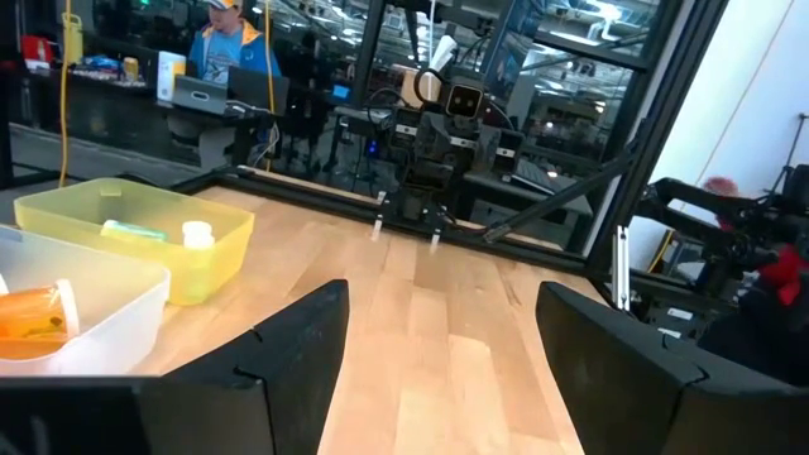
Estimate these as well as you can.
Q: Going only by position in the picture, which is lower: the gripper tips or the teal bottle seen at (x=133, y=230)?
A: the gripper tips
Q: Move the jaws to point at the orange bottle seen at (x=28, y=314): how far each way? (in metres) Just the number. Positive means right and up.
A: (-0.285, -0.100)
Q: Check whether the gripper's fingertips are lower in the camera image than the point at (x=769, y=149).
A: yes
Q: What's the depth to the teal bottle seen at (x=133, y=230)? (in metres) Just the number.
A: 0.410
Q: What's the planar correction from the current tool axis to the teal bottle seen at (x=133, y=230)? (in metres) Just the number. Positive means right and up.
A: (-0.289, -0.083)
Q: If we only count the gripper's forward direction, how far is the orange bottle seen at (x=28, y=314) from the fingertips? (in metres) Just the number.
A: 0.157
